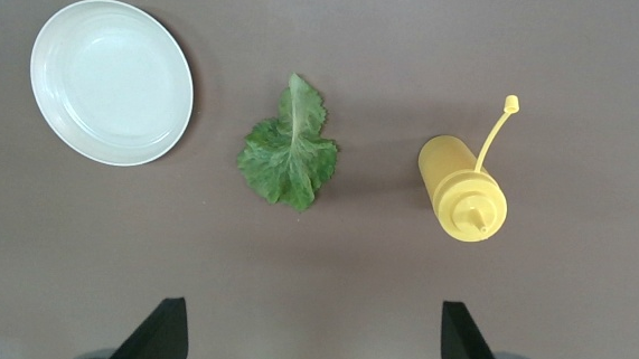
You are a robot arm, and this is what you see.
- Before grasping the lettuce, what lateral and vertical alignment move is needed? Reply in plain English.
- I'd say 61 millimeters to the left and 6 millimeters up.
- How far does the camera sit from the lettuce? Reply in plain English.
- It's about 534 millimeters away.
